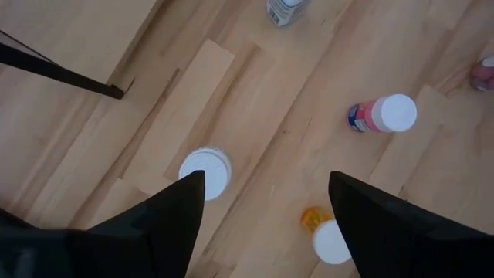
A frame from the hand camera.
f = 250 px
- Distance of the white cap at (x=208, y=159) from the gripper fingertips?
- It's 12.2 centimeters.
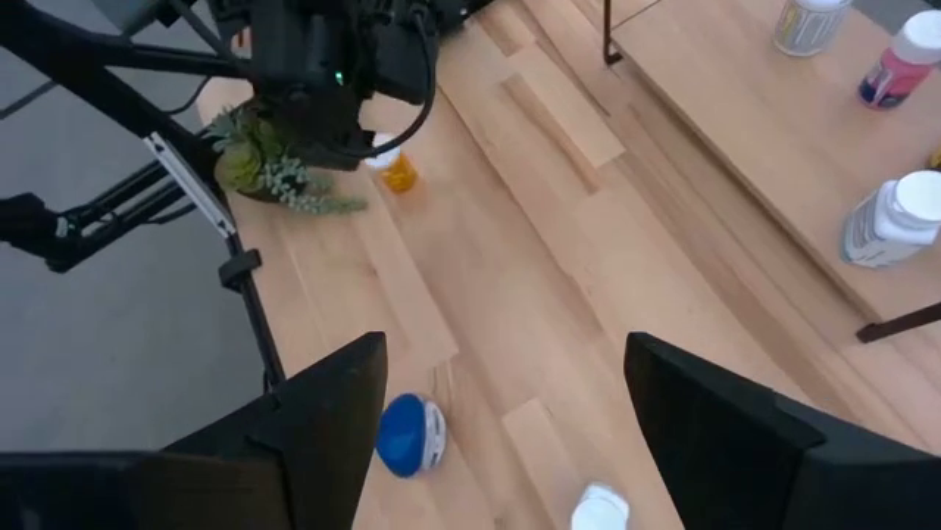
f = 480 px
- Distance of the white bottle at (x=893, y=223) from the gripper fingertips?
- It's 38.1 centimeters.
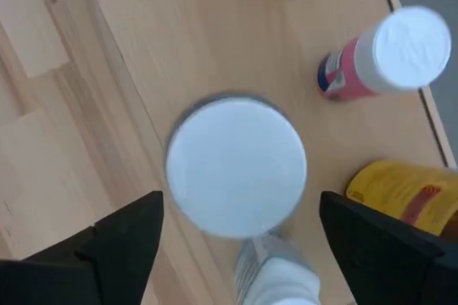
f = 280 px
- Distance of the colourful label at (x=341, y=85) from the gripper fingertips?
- It's 11.0 centimeters.
